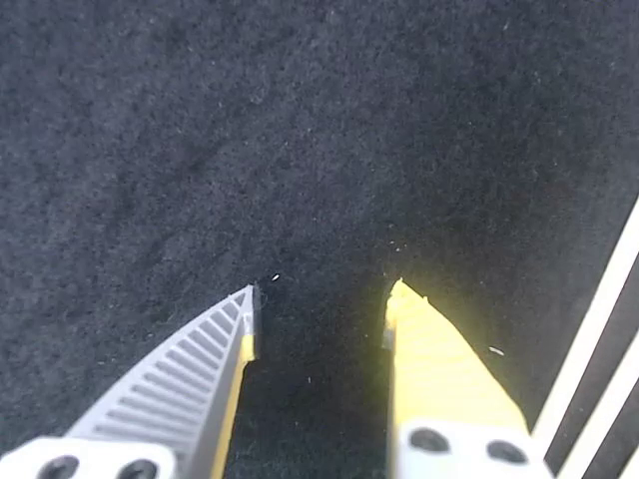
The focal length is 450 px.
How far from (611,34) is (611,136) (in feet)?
0.09

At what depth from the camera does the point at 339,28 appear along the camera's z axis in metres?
0.12

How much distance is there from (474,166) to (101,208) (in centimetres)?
9.9

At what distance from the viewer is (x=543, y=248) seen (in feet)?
0.44

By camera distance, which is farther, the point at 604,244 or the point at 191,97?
the point at 604,244

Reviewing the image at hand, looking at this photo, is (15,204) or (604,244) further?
(604,244)

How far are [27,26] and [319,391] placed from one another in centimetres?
11.8

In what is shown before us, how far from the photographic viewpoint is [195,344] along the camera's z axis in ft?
0.31

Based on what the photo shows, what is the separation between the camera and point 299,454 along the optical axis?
5.08 inches

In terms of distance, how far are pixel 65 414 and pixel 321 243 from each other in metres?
0.08

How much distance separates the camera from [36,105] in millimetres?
108

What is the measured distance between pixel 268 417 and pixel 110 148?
0.08 metres

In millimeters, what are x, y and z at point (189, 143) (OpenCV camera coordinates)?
(-30, -23, 114)

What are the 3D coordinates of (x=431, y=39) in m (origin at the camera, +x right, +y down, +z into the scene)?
(0.033, -0.052, 0.121)

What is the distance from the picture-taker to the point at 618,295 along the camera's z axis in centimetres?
13.8

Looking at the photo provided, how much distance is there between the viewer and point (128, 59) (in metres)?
0.11

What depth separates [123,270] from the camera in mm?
115

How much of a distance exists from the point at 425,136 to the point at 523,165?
3.0cm

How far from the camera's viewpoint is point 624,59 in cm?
12.9

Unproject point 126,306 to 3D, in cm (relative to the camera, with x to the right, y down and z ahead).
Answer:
(-4.7, 1.9, 11.7)
